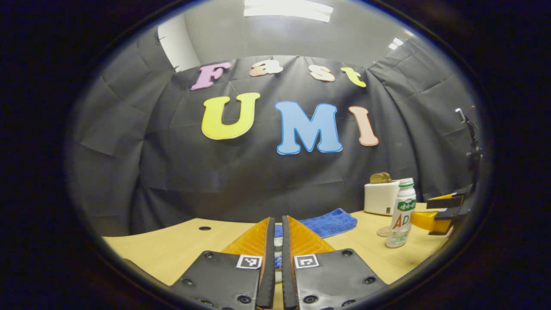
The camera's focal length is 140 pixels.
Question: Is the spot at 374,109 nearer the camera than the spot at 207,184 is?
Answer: nope

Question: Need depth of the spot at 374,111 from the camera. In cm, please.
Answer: About 75.1 cm from the camera.

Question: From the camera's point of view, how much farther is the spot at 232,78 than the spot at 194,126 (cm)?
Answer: by 10.2 cm

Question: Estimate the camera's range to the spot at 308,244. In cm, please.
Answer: Approximately 8.2 cm.

